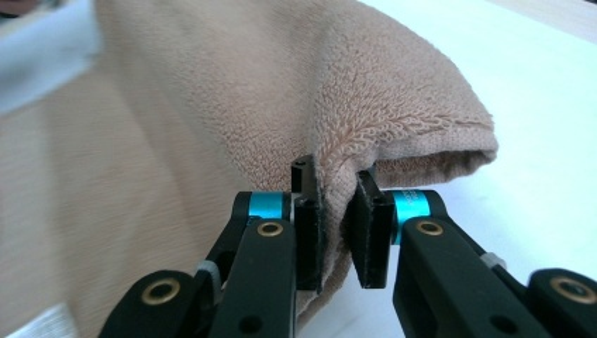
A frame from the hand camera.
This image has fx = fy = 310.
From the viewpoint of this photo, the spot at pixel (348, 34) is 5.4 in away.
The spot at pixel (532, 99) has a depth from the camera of 8.3 in.
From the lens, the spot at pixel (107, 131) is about 10.8 in away.
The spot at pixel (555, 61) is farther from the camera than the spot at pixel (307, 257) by 5.7 in.
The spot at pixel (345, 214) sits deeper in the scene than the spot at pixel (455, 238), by 1.1 in.
